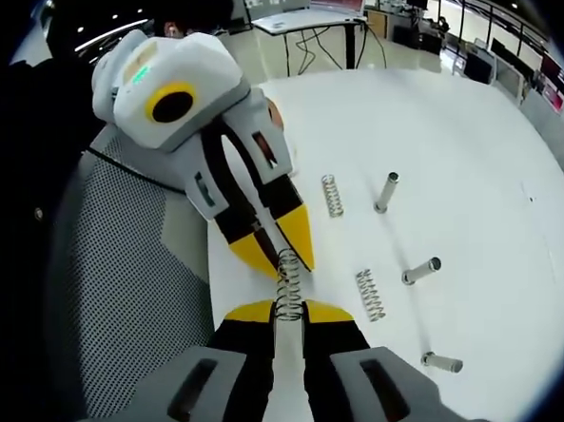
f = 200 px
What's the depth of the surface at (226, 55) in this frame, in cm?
7.7
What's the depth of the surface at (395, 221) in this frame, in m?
0.206
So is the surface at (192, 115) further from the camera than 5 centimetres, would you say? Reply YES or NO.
YES
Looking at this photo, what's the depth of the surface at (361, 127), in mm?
294
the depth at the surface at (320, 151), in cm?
28.0
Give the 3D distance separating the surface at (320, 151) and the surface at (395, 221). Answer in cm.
14.4
